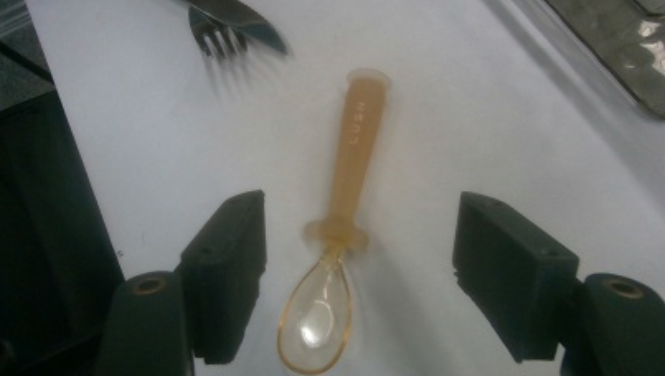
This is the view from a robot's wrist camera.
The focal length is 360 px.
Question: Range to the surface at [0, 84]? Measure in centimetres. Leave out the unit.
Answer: 98.7

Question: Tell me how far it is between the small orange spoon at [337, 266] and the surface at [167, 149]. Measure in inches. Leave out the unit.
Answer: 4.0

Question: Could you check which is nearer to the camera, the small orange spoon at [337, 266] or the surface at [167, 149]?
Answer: small orange spoon at [337, 266]

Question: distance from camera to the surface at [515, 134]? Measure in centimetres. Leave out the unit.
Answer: 16.8

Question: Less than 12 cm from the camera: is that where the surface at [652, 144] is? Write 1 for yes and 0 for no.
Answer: 0

